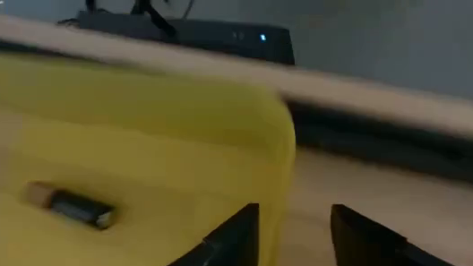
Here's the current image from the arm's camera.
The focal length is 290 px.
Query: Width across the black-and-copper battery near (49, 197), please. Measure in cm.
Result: 1.3 cm
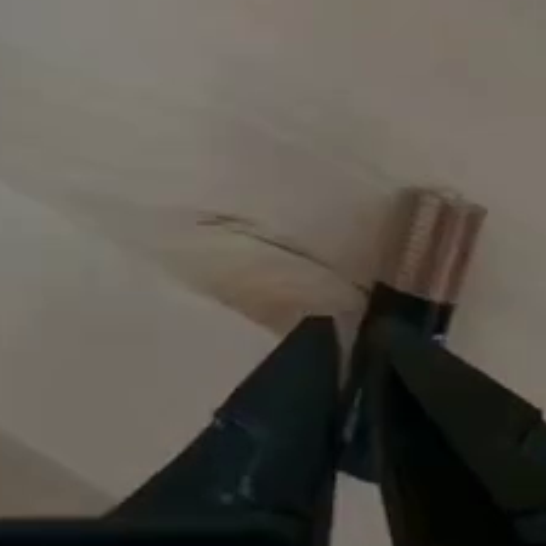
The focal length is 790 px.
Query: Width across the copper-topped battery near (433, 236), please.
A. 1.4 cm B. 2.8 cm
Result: A.
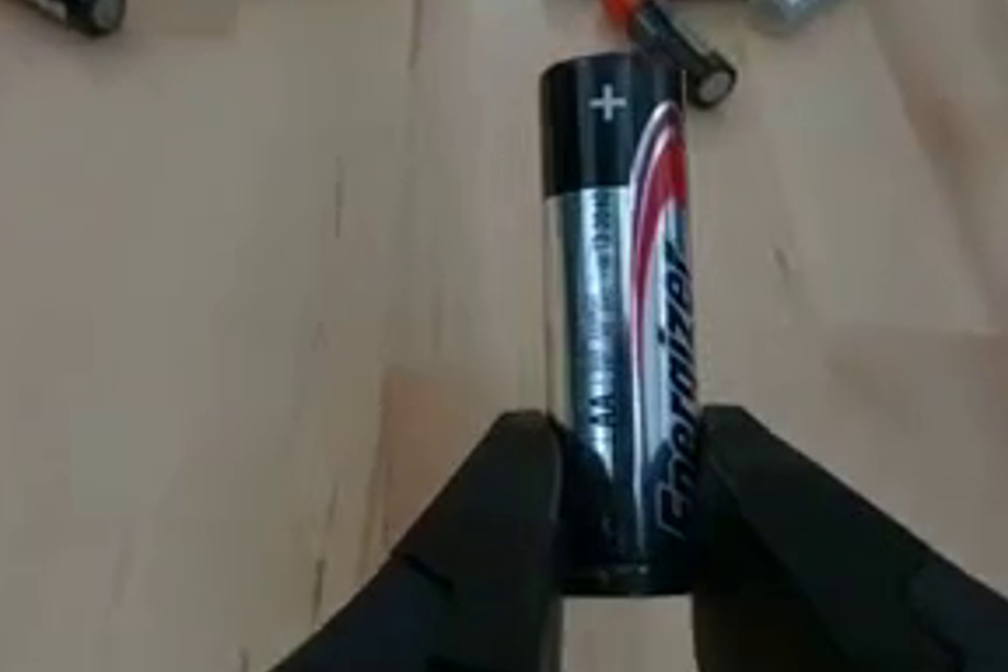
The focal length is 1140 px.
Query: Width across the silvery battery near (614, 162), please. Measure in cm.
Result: 1.3 cm
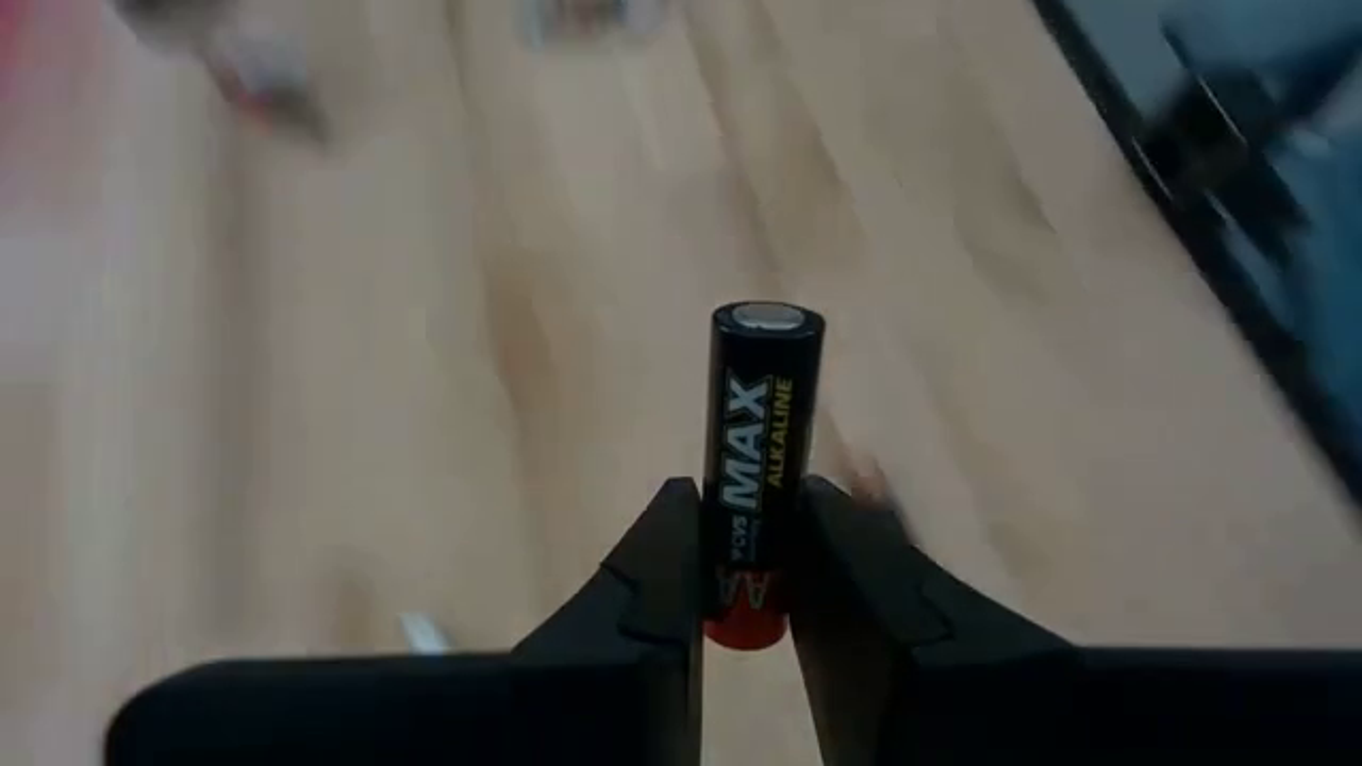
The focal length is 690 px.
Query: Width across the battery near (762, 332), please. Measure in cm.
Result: 1.2 cm
